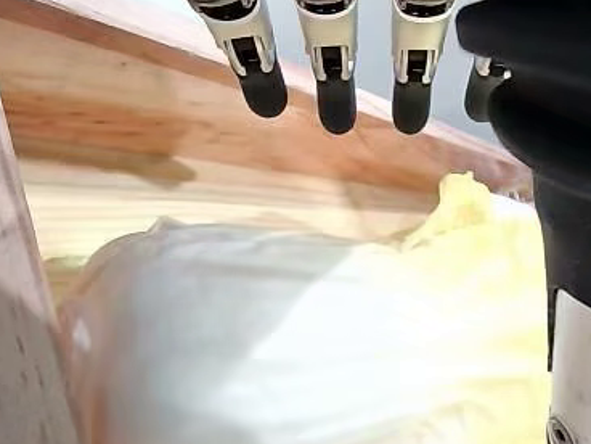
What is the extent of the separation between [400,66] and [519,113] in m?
0.108

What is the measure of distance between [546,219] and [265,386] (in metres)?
0.085

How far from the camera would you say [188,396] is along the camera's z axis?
118 mm

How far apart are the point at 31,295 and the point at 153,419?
3.8 cm

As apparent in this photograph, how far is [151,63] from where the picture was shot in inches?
7.49

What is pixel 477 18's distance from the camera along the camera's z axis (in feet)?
0.194

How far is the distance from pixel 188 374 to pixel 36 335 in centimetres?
3.6

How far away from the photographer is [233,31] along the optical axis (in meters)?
0.141

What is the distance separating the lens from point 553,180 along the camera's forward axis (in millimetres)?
62

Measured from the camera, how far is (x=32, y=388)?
9.1cm

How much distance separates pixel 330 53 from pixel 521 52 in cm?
11.2

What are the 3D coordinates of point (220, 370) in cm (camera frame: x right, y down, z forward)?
(-1.8, 3.7, 12.5)

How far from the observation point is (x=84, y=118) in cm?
20.2

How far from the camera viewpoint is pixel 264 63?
0.509 feet

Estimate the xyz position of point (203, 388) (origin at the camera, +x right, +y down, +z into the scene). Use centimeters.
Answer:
(-2.1, 4.0, 12.0)

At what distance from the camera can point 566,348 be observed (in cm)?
8.1

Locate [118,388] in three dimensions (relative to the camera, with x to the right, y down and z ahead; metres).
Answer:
(-0.039, 0.038, 0.118)
